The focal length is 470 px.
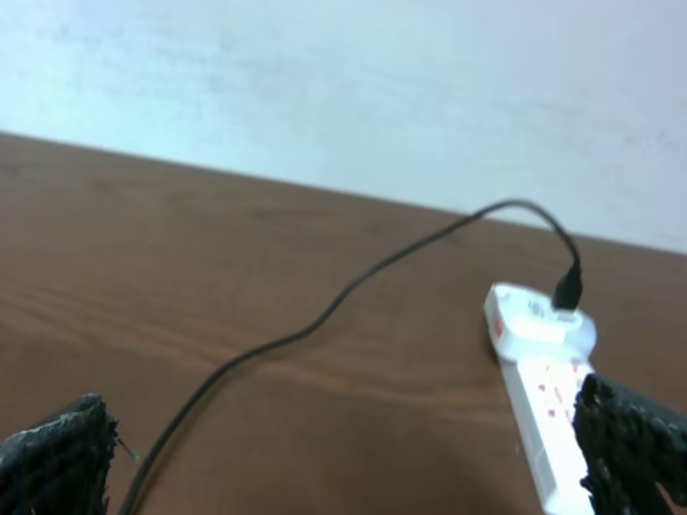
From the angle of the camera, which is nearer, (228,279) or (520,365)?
(520,365)

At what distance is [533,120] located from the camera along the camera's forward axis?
1.818ft

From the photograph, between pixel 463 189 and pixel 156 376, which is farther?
pixel 463 189

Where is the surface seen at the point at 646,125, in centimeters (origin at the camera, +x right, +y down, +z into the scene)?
(35.2, -15.4, 54.7)

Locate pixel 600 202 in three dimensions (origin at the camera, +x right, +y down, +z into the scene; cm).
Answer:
(32.5, -7.0, 59.6)

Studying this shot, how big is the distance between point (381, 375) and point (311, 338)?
62mm

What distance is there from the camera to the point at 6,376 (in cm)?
28.8

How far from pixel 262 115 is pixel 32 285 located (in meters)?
0.328

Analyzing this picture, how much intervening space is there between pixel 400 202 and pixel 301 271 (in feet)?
0.732

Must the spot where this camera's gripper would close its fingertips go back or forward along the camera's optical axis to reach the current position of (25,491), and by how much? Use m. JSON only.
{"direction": "back", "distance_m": 0.026}

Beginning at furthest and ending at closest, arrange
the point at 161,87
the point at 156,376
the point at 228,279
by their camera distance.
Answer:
the point at 161,87 → the point at 228,279 → the point at 156,376

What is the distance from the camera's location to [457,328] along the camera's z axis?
407mm

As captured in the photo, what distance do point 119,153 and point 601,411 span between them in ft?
2.159

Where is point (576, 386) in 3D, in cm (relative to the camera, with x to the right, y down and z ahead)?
(15.7, 8.8, 31.9)

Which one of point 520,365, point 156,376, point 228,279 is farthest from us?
point 228,279

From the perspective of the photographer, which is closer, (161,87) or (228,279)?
(228,279)

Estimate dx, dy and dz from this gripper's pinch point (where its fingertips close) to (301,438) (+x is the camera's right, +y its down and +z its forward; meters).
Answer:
(-0.023, 0.077, 0.191)

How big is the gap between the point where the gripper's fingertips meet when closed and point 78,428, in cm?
4.7

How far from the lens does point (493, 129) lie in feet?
1.847

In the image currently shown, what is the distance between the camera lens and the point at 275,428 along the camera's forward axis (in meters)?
0.289

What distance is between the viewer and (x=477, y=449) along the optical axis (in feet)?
0.983

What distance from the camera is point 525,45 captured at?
516mm

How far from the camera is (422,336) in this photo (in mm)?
388

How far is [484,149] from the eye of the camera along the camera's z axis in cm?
57.5

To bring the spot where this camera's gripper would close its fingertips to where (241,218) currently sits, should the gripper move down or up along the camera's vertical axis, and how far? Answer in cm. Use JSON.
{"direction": "up", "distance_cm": 7.8}

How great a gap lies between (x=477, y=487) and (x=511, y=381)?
89mm

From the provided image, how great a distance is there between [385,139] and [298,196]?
13.0 centimetres
